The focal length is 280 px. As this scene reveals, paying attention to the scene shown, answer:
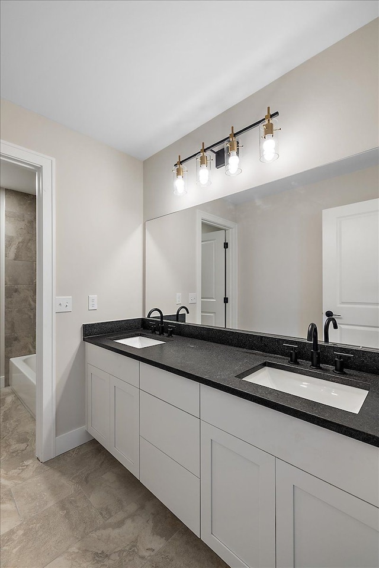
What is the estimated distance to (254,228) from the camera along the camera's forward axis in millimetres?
1729

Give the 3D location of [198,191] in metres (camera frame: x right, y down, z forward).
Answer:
(0.06, -0.68, 2.06)

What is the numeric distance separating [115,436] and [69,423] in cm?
52

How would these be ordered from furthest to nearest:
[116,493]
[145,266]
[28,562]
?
1. [145,266]
2. [116,493]
3. [28,562]

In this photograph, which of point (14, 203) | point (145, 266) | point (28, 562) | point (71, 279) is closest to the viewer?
point (28, 562)

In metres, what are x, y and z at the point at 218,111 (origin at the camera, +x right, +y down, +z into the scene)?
(0.19, -1.15, 1.86)

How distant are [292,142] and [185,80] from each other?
2.33ft

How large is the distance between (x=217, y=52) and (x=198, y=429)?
1.81 m

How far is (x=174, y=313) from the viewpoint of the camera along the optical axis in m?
2.26

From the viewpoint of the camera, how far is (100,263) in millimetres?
2227

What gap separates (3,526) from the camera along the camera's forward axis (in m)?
1.42

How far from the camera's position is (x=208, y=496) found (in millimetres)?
1152

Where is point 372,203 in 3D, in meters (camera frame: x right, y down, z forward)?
(0.83, -0.37, 1.28)

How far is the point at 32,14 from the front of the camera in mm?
1227

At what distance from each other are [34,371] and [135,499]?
194cm

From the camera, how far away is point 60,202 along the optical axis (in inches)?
78.6

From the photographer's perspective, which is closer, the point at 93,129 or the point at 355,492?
the point at 355,492

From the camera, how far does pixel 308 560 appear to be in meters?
0.87

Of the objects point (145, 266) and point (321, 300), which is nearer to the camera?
point (321, 300)

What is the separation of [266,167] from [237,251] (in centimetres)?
52

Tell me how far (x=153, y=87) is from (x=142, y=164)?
910mm

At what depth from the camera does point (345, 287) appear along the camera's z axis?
4.46ft

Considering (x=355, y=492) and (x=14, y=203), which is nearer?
(x=355, y=492)
